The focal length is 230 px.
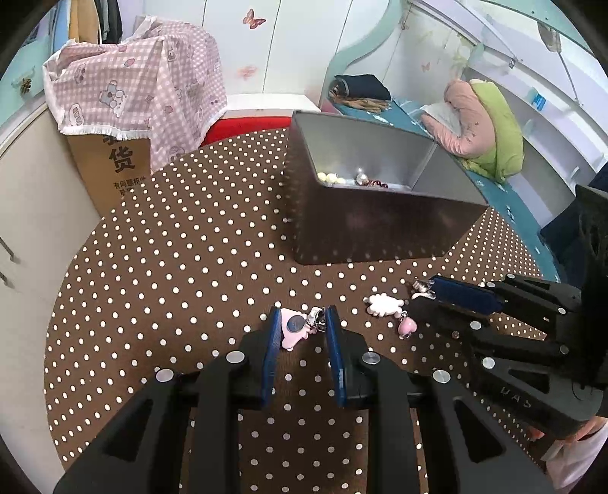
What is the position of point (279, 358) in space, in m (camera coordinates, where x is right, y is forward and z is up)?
(-0.015, 0.122, -0.058)

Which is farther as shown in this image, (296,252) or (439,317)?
(296,252)

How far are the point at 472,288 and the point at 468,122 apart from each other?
140.0 centimetres

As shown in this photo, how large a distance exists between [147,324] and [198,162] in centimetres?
16.2

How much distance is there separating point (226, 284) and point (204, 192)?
91 mm

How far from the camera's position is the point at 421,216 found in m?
0.134

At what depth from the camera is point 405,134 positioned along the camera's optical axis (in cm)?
18.1

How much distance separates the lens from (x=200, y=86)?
69.0 centimetres

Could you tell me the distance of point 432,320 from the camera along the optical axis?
4.95 inches

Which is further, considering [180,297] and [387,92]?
[387,92]

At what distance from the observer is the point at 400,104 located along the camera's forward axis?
1.369m

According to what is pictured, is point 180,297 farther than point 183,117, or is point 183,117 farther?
point 183,117

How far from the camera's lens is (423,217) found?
0.447ft

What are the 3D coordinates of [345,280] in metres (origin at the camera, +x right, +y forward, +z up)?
(0.028, 0.159, -0.017)

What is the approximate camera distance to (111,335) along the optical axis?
0.104 metres

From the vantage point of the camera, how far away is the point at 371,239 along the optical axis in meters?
0.147

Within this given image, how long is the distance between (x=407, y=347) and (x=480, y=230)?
201 millimetres
